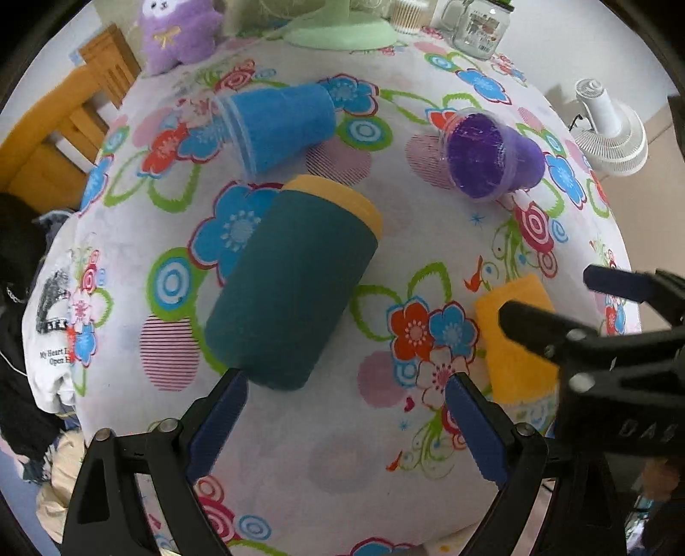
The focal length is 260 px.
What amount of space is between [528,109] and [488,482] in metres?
0.49

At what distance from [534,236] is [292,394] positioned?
0.26 metres

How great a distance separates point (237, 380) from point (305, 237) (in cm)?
7.5

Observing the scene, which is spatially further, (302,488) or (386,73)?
(386,73)

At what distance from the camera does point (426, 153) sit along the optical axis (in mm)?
209

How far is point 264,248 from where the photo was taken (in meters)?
0.13

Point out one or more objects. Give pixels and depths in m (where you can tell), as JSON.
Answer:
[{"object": "glass jar", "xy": [479, 25]}, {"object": "wooden chair", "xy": [61, 129]}, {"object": "purple plush toy", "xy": [177, 31]}, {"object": "white fan", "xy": [607, 128]}, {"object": "blue cup", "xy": [278, 124], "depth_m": 0.145}]

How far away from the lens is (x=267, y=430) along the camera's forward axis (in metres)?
0.16

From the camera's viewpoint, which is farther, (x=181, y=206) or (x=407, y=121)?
(x=407, y=121)

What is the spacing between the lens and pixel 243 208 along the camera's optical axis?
0.19m

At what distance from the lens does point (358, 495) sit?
155mm

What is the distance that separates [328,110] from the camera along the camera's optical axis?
6.29 inches

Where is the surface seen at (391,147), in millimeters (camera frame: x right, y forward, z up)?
(42, 207, 136)

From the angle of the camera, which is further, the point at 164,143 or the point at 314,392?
the point at 164,143

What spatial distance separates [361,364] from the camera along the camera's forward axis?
0.568 ft

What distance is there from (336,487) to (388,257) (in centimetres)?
17.5

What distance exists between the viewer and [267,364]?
0.399ft

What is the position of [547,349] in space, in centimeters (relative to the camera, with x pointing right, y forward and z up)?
(8.0, 8.0, -2.0)
